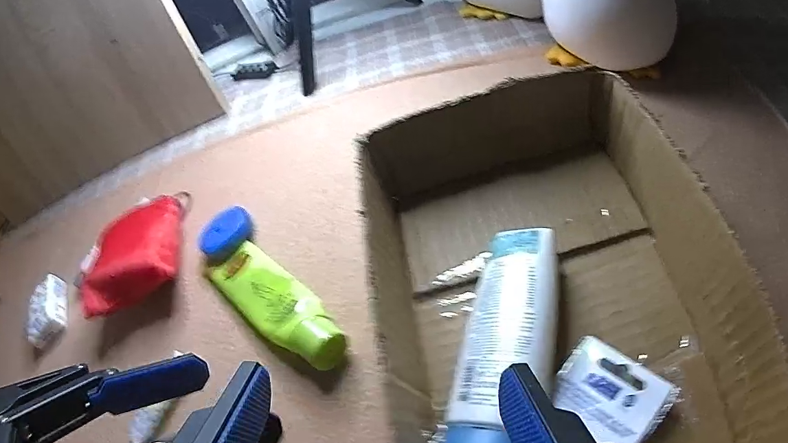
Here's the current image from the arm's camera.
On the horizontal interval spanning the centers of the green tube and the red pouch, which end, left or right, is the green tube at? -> right
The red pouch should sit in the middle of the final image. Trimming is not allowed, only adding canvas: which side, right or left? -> left
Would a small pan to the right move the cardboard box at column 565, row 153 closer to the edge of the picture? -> no
